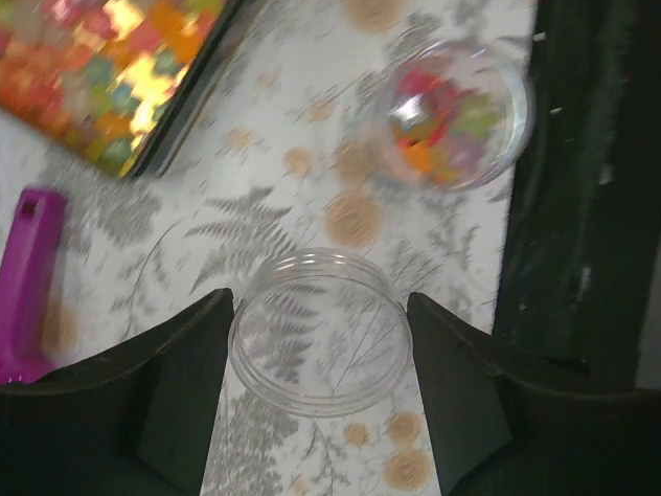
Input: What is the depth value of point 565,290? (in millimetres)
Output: 317
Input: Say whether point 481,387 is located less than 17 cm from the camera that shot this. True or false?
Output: True.
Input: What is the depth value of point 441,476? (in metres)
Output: 0.108
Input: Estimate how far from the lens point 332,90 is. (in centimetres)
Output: 27.9
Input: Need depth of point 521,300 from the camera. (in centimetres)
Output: 31.7
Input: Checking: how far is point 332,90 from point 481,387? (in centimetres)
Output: 24.1
